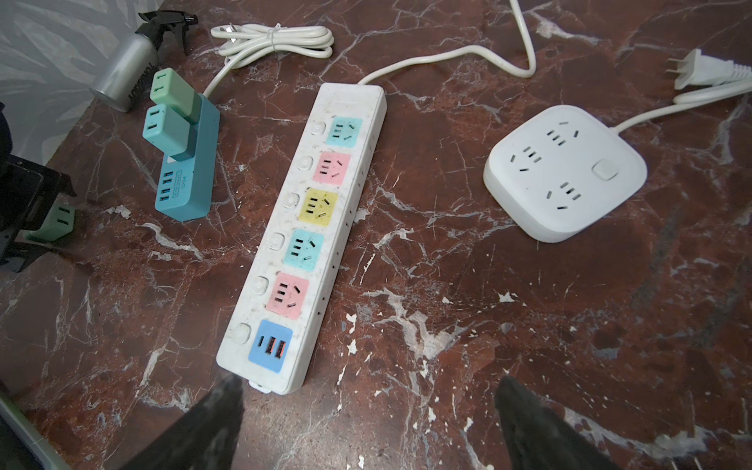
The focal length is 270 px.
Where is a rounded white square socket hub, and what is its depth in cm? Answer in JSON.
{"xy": [564, 171], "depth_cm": 22.2}
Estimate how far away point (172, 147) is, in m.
0.302
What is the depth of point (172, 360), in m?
0.282
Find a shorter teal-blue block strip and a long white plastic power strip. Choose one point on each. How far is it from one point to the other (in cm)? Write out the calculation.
Shorter teal-blue block strip: pixel (187, 163), depth: about 32.3 cm
Long white plastic power strip: pixel (300, 235), depth: about 25.9 cm
Difference across the image: about 17.5 cm
Depth difference = 32.3 - 25.9 = 6.4 cm
Total distance = sqrt(difference across the image^2 + depth difference^2) = sqrt(17.5^2 + 6.4^2) = 18.6 cm
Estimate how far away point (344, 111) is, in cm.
29.4
